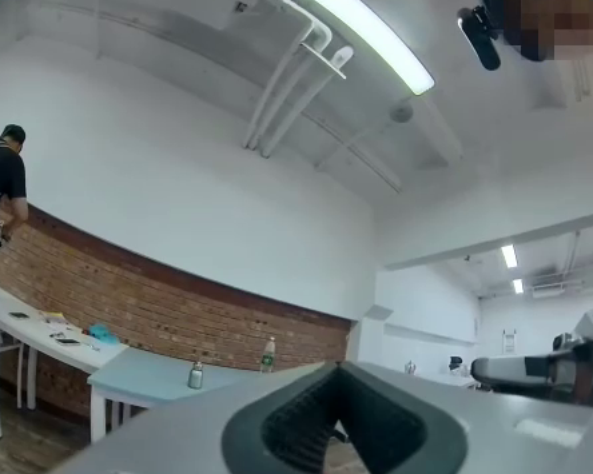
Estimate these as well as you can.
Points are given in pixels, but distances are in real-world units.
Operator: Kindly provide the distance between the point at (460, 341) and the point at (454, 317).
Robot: about 0.77 m
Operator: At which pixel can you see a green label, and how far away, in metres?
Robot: (267, 358), 1.44 m
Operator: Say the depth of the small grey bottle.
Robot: about 0.86 m
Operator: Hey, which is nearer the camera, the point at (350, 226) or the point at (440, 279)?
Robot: the point at (350, 226)
